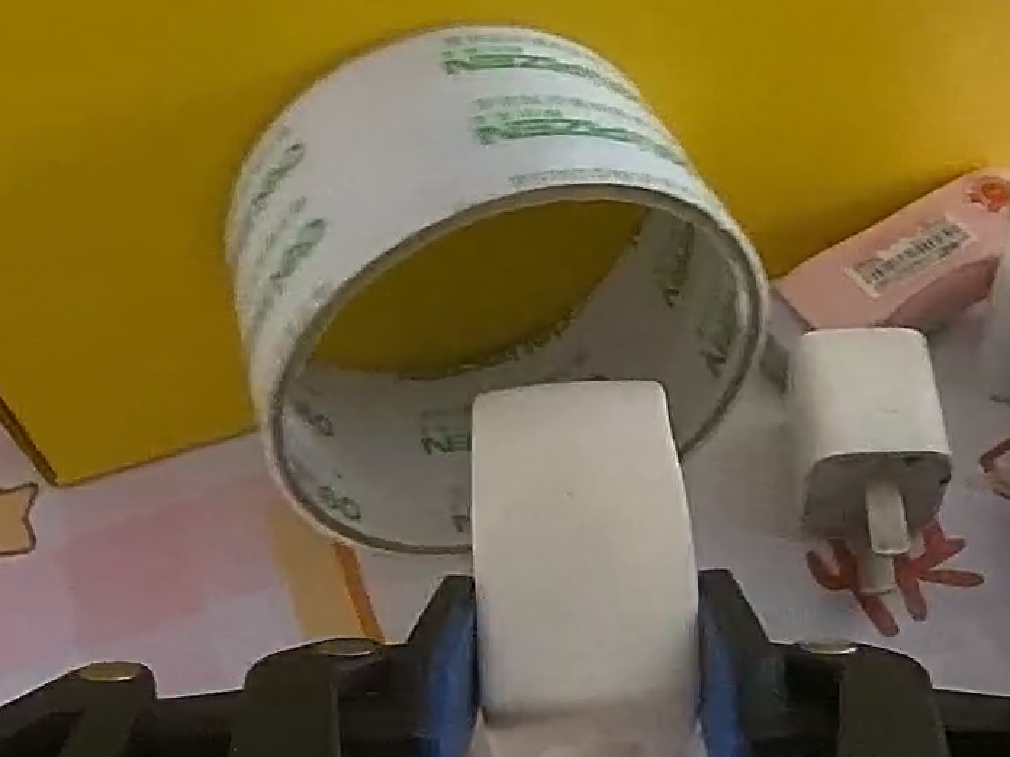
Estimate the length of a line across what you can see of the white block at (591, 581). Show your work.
Real span ≈ 2.8 cm
Opposite edges: (477, 589), (696, 575)
Span in pixels = √((696 - 477)² + (589 - 575)²) = 219 px
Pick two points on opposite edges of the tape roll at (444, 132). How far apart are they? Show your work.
Real span ≈ 7.0 cm
Opposite edges: (248, 372), (700, 178)
Span in pixels = √((700 - 248)² + (372 - 178)²) = 492 px
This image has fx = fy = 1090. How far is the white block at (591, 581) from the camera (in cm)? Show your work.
Distance = focal length · real span / span in pixels = 1090 · 2.8 / 219 = 13.9 cm
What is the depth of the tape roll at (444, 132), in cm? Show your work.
Distance = focal length · real span / span in pixels = 1090 · 7.0 / 492 = 15.5 cm
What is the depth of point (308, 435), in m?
0.183
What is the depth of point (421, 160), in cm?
14.4
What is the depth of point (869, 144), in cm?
21.6
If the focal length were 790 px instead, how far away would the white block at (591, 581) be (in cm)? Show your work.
Distance = focal length · real span / span in pixels = 790 · 2.8 / 219 = 10.1 cm
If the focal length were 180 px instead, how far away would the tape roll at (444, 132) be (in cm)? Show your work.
Distance = focal length · real span / span in pixels = 180 · 7.0 / 492 = 2.6 cm
